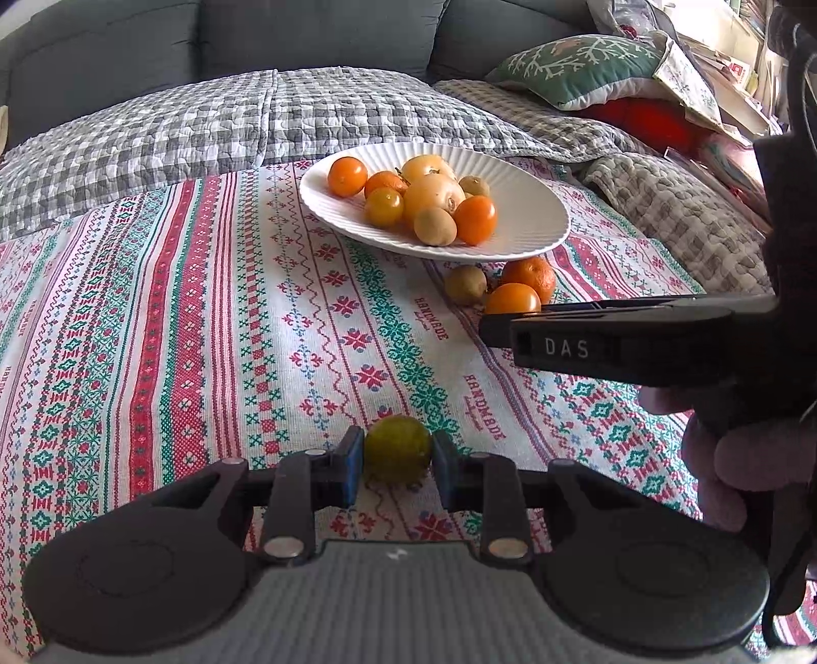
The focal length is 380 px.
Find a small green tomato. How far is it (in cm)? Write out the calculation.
Location: (397, 448)
Opposite edges: (394, 484), (401, 414)
Apparent size = √((401 - 394)² + (484 - 414)²) = 70 px
True size ≈ 2.8 cm
Distance = focal length · true size / apparent size = 380 · 2.8 / 70 = 15.2 cm
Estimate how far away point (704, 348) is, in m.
0.081
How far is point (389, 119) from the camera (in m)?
0.393
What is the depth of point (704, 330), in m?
0.081
